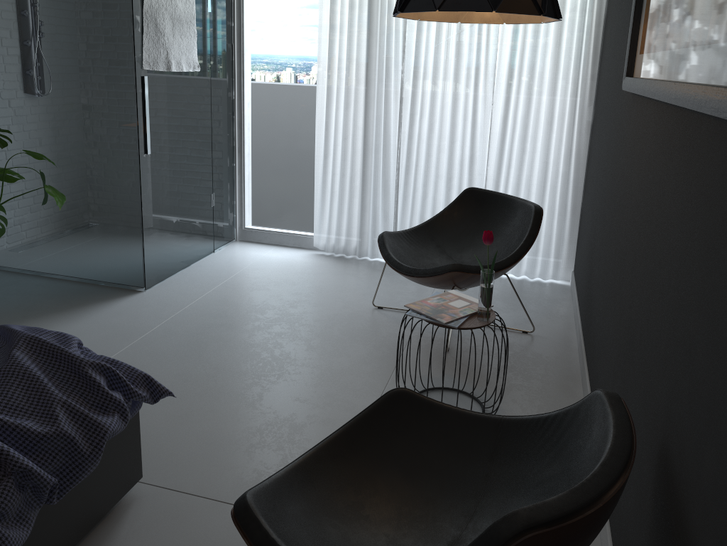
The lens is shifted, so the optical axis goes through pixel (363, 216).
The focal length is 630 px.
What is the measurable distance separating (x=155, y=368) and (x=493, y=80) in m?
2.66

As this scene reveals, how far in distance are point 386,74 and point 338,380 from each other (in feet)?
7.18

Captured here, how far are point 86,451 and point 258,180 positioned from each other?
11.1 feet

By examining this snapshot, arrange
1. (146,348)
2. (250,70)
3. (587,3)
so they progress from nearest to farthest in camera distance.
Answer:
1. (146,348)
2. (587,3)
3. (250,70)

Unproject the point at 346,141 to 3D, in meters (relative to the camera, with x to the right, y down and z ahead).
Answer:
(-0.12, -0.53, 4.41)

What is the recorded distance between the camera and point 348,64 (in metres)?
4.27

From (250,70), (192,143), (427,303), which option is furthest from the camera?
(250,70)

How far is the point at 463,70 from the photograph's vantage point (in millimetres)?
4134

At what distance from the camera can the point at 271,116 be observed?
4.67 meters

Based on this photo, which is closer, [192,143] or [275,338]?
[275,338]

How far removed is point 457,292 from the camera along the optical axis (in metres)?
2.71

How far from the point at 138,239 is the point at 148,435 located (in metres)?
1.61

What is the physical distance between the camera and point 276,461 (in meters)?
2.25

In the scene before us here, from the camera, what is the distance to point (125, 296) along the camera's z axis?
3710 mm

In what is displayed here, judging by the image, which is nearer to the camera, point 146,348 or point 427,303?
point 427,303

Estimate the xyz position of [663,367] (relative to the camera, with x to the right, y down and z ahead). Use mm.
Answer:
(671, 336, 1403)

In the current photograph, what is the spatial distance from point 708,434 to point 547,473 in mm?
558

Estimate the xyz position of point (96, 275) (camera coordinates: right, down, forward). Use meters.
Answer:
(-1.64, 0.36, 3.87)

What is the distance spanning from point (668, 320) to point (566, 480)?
43 cm

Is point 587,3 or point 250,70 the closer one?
point 587,3

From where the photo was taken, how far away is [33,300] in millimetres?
3594

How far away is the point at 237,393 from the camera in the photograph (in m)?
2.69

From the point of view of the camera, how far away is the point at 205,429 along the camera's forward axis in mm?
2426
